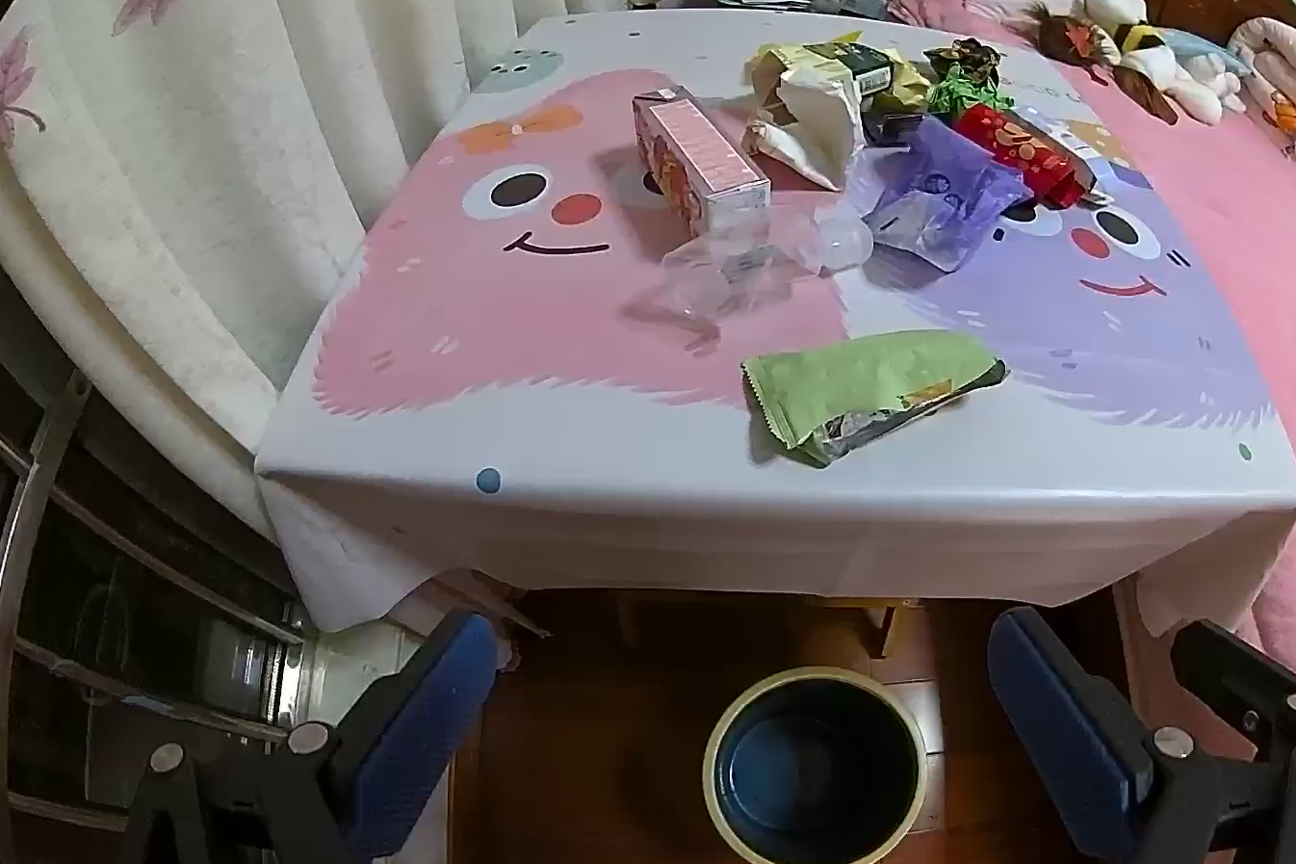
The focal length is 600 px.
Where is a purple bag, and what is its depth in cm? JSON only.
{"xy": [941, 190], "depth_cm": 32.9}
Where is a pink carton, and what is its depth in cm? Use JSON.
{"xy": [700, 156], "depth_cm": 30.7}
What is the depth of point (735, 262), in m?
0.33
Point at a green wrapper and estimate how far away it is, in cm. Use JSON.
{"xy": [868, 382], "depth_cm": 25.5}
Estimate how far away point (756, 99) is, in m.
0.44
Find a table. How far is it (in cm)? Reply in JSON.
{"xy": [787, 498], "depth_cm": 26.1}
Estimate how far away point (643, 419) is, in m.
0.28
